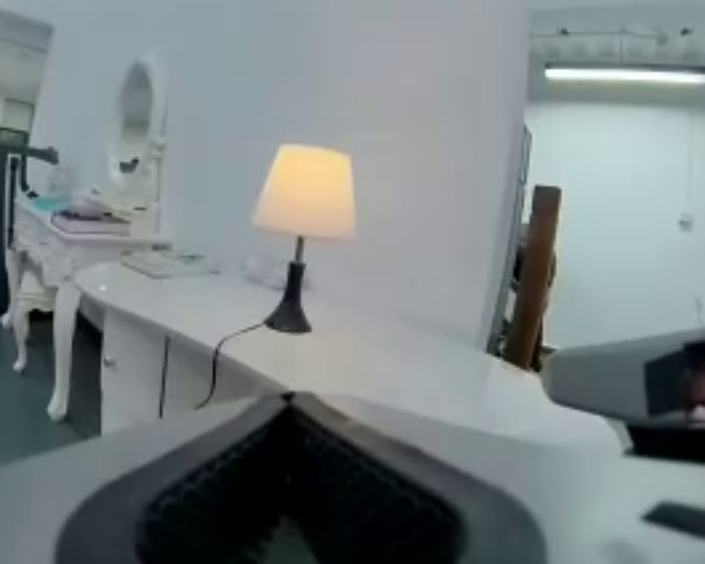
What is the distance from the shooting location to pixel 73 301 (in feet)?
4.342

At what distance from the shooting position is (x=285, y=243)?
49.96 inches

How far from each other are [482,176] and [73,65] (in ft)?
10.033

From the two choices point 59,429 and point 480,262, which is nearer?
point 480,262

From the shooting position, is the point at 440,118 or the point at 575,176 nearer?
the point at 440,118

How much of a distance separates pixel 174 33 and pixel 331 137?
114.9cm

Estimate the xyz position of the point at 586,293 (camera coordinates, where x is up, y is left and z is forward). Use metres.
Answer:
(-0.156, -2.032, 3.424)

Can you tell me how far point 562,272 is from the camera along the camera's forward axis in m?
3.513

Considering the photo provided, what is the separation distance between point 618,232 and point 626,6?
1874 millimetres

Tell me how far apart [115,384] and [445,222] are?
887 millimetres

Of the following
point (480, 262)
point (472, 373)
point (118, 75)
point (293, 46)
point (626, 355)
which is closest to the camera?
point (626, 355)

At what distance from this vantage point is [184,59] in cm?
150.8

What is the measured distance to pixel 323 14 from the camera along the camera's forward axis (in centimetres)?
112.5

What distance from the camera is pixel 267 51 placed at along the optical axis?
1.256m

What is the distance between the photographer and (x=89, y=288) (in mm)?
776

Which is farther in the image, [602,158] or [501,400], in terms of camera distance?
[602,158]

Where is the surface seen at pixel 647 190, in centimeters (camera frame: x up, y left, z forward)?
(64.7, -246.4, 302.0)

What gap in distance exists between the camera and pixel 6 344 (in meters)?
1.703

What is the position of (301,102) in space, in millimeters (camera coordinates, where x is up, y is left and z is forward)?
(572, 150, 1195)

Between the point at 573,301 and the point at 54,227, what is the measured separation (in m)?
3.809

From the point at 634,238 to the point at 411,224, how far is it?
3026 mm

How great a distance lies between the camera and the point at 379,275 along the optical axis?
1.113 m

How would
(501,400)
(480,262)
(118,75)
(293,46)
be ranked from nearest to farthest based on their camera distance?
(501,400) → (480,262) → (293,46) → (118,75)
